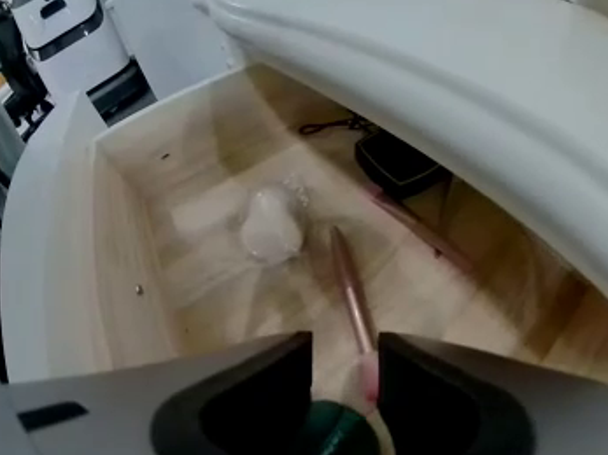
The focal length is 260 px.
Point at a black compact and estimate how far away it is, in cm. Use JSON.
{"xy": [396, 163], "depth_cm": 21.7}
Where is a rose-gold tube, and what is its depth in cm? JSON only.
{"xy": [351, 294], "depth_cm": 16.8}
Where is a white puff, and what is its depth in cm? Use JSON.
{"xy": [268, 219], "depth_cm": 18.3}
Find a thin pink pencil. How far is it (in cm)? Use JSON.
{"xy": [424, 235], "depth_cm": 19.6}
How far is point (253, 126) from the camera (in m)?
0.238
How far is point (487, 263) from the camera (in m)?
0.179
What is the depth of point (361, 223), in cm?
20.4
